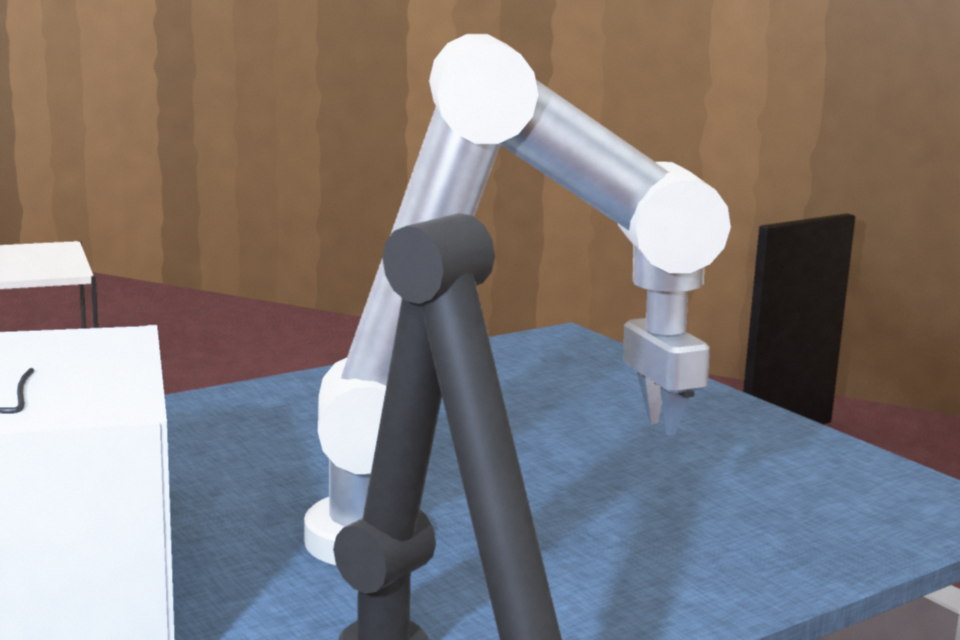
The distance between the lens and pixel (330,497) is 1.40 m.
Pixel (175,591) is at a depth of 1.31 m.
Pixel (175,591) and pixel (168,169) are 3.84 m apart.
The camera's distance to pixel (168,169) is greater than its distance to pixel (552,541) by 3.51 m.
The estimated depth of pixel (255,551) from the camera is 1.40 m.
